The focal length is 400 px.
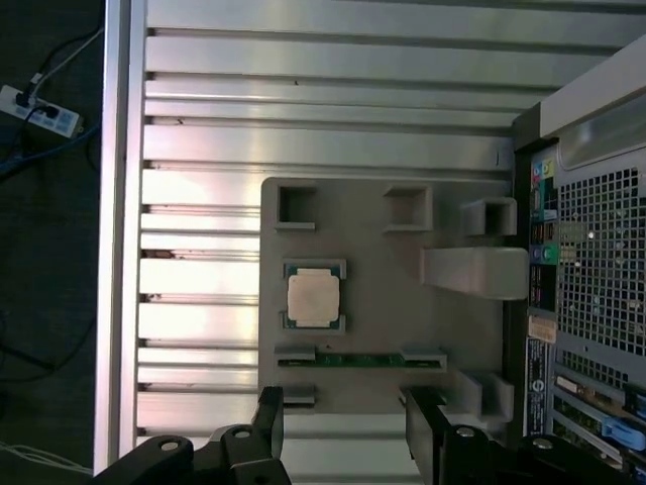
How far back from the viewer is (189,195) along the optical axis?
35.7 centimetres

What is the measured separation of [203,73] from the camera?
0.358m

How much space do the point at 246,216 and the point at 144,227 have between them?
0.303ft

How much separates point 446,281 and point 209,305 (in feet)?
0.669

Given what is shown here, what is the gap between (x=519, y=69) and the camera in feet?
1.196

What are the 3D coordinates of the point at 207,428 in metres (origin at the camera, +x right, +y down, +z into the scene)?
(-0.102, 0.162, 0.357)

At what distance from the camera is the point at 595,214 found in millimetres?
268

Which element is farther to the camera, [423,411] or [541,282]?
[541,282]

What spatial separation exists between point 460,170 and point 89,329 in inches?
45.95

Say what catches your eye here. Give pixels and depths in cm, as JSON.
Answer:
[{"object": "cpu", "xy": [311, 300], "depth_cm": 33.8}, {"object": "grey plastic tray", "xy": [373, 217], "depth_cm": 35.4}, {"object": "case wall", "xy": [585, 253], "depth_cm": 27.6}, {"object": "green memory stick", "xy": [363, 359], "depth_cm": 34.6}]

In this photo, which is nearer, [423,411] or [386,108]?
[423,411]

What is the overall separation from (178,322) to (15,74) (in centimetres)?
124.2

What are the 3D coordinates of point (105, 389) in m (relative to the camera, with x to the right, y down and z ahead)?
(-0.192, 0.125, 0.352)

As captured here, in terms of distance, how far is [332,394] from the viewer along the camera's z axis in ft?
1.160

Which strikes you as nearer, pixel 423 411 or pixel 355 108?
pixel 423 411

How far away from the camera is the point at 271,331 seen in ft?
1.150

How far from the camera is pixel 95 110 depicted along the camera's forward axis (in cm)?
116.1

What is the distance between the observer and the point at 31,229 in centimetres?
114.6
